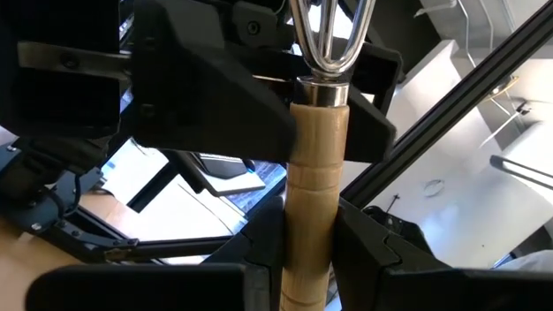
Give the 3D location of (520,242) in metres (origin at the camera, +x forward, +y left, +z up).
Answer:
(2.697, -2.352, -0.838)

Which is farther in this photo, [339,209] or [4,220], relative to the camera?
[4,220]

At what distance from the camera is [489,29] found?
8.660 ft

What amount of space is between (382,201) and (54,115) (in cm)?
350.4

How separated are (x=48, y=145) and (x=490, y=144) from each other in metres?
3.60

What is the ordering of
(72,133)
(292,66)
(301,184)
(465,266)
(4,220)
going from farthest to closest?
(465,266) → (4,220) → (292,66) → (72,133) → (301,184)

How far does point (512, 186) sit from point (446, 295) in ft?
11.87

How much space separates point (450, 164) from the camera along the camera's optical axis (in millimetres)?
2996

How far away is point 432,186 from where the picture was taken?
9.914 ft

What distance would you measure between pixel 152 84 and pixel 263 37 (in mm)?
75

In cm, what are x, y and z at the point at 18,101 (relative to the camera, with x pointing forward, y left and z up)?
(10.8, 9.7, 2.0)

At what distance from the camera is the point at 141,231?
0.56 m

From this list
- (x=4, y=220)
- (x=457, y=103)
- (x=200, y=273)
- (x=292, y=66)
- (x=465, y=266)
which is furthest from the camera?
(x=465, y=266)

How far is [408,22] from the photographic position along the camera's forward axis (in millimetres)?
3126

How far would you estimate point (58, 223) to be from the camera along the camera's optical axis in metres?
0.40

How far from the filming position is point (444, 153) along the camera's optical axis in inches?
119.48

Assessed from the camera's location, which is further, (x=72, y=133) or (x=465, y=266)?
(x=465, y=266)

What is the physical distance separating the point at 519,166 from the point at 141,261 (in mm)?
3266

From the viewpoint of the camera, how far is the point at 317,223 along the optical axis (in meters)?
0.09

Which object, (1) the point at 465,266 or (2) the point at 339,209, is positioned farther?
(1) the point at 465,266

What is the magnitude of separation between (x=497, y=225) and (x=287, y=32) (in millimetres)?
3479

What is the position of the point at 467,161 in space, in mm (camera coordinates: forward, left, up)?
(2954, -2002, -60)

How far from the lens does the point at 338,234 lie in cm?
9.0
